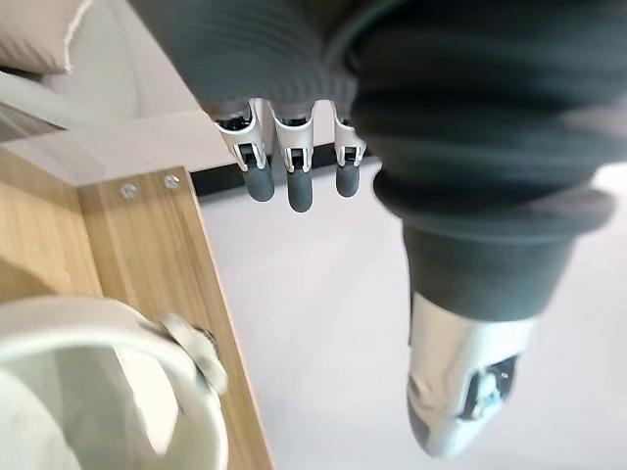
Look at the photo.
How far off is the surface at (298,163) from whoever took this picture?
A: 7.1 centimetres
B: 3.5 centimetres
C: 14.2 centimetres
C
Is the surface at (85,384) more than 18 centimetres from where the picture was taken?
A: Yes
B: No
B
What's the distance to the surface at (201,104) from the camera position?
A: 8.3 centimetres
B: 5.3 centimetres
C: 20.5 centimetres
D: 13.0 centimetres
A
